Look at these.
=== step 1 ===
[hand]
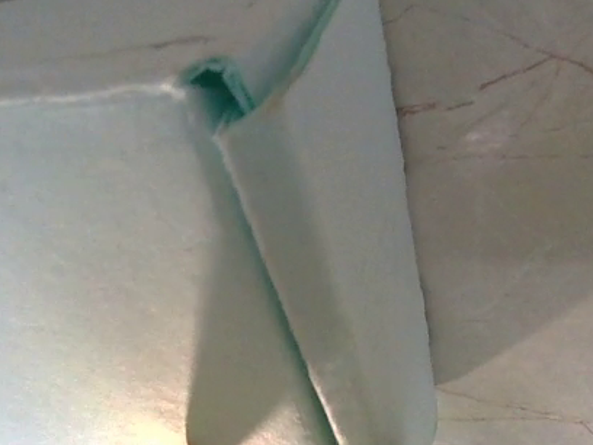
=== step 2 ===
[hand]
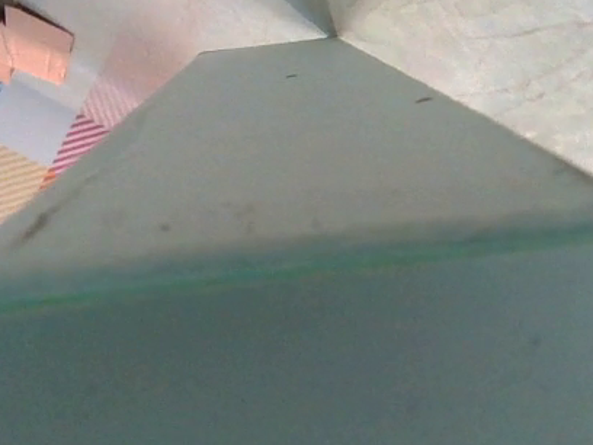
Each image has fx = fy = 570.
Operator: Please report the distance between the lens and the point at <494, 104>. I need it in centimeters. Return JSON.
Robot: {"answer_cm": 15.9}
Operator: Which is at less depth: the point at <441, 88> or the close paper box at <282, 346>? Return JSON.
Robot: {"answer": "close paper box at <282, 346>"}
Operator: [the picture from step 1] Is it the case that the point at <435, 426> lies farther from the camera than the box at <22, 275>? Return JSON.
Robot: {"answer": true}
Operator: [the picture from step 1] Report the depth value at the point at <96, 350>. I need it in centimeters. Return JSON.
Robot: {"answer_cm": 8.2}
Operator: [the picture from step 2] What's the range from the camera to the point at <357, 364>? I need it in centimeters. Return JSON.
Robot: {"answer_cm": 4.1}
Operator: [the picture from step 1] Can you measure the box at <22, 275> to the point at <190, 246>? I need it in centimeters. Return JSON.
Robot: {"answer_cm": 3.0}
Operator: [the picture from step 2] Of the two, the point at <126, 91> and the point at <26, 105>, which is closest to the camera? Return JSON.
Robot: {"answer": "point at <126, 91>"}
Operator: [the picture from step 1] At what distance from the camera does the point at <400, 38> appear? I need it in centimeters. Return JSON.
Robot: {"answer_cm": 8.1}
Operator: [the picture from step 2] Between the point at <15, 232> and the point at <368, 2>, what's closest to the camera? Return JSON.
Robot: {"answer": "point at <15, 232>"}
